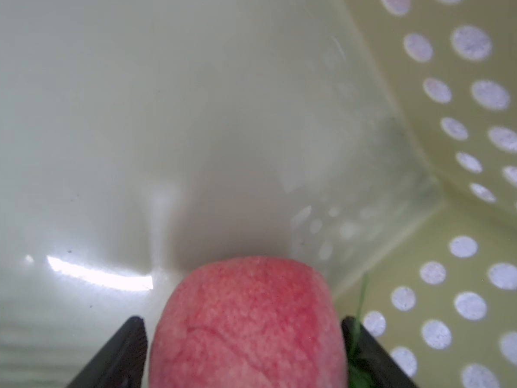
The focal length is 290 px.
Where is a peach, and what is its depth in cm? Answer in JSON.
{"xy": [247, 363], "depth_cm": 6.9}
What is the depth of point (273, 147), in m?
0.112
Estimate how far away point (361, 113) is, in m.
0.112
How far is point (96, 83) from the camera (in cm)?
9.1
